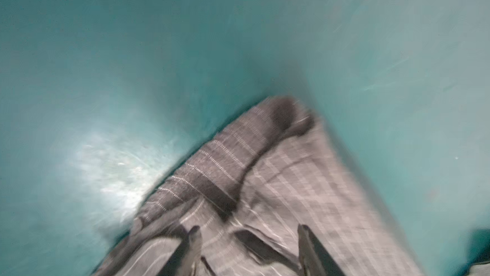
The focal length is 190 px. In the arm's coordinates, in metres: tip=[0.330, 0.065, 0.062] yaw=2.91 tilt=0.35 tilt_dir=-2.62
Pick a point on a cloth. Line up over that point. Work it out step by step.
Cloth: at (265, 179)
Where the gripper would land: (230, 190)
Offset right in the image ~ 0.027 m
Offset up in the image ~ 0.008 m
Image right, in the arm's axes = (cos(yaw), sin(yaw)) = (cos(2.91), sin(2.91)) = (-0.973, 0.230)
Image up, in the arm's axes = (-sin(yaw), cos(yaw)) = (-0.230, -0.973)
Move = offset right * image right + offset up * image up = 0.027 * (-0.973, 0.230) + 0.008 * (-0.230, -0.973) = (-0.028, -0.002) m
New position = tip + move = (0.330, 0.065) + (-0.028, -0.002) = (0.302, 0.063) m
Distance to move = sqrt((-0.028)**2 + (-0.002)**2) = 0.028 m
Lined up to begin with (within 0.02 m)? 0.028 >= 0.02, so no
